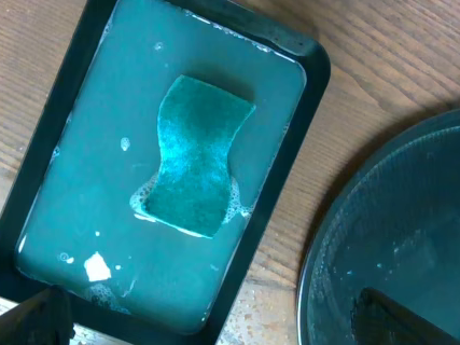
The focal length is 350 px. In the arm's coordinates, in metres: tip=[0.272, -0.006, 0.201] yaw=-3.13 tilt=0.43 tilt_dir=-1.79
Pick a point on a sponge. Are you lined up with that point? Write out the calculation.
Sponge: pixel (193, 154)
Going straight down, the gripper lands at: (186, 214)
Offset right in the image: about 0.005 m
Offset up in the image: about 0.047 m
Image right, in the arm's axes = (cos(yaw), sin(yaw)) = (cos(-3.13), sin(-3.13)) = (-1.000, -0.012)
Image up, in the arm's axes = (-sin(yaw), cos(yaw)) = (0.012, -1.000)
Move = offset right * image right + offset up * image up = 0.005 * (-1.000, -0.012) + 0.047 * (0.012, -1.000) = (-0.004, -0.047) m
New position = tip + move = (0.272, -0.006) + (-0.004, -0.047) = (0.268, -0.053) m
Length of the move = sqrt((-0.004)^2 + (-0.047)^2) = 0.047 m
Lined up (within 0.02 m)? 0.047 >= 0.02, so no
